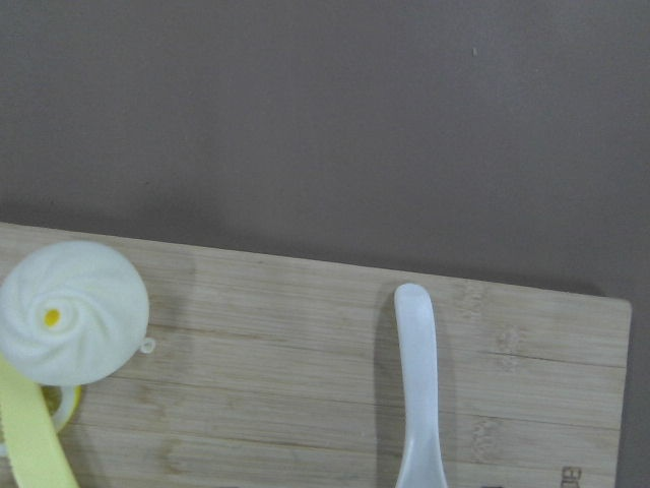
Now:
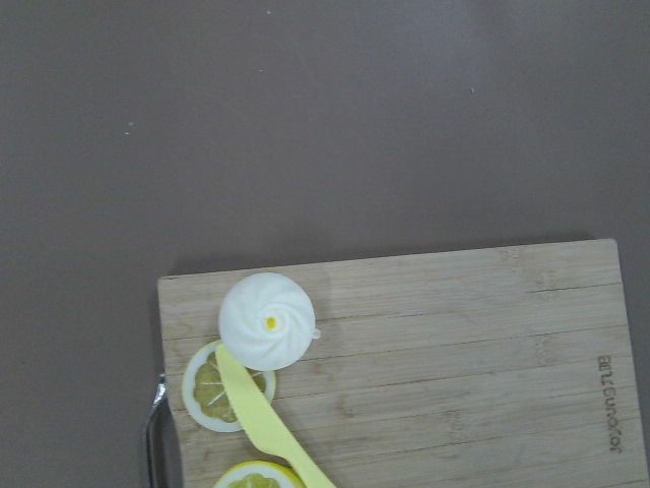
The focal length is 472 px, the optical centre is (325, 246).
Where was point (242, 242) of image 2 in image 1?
[89, 193]
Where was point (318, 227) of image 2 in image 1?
[203, 195]
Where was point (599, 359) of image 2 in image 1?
[565, 470]
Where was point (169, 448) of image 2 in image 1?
out of view
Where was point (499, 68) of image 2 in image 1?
[516, 27]
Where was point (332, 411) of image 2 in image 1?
[153, 459]
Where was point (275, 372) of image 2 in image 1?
[80, 387]
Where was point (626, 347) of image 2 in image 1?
[609, 461]
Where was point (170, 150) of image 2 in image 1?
[20, 46]
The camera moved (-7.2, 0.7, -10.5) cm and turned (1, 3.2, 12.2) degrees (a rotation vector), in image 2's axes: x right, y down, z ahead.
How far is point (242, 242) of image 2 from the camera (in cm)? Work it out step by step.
In image 1: (89, 193)
Lens distortion: small
Without the rotation = (89, 193) rotated by (-1, -3.2, -12.2) degrees = (50, 255)
Disparity in x = 50 - 242 = -192 px
Pixels from centre = 50 - 325 = -275 px
Depth = (focal length · move right - pixels from centre · move ahead) / disparity = (472 · (-7.2) - (-275) · (-10.5)) / (-192) = (-3398.4 - 2887.5) / (-192) = -6285.9 / (-192) = 32.7 cm
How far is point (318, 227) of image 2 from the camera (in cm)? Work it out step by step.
In image 1: (203, 195)
Lens distortion: small
Without the rotation = (203, 195) rotated by (-1, -3.2, -12.2) degrees = (167, 233)
Disparity in x = 167 - 318 = -151 px
Pixels from centre = 167 - 325 = -158 px
Depth = (focal length · move right - pixels from centre · move ahead) / disparity = (472 · (-7.2) - (-158) · (-10.5)) / (-151) = (-3398.4 - 1659) / (-151) = -5057.4 / (-151) = 33.5 cm
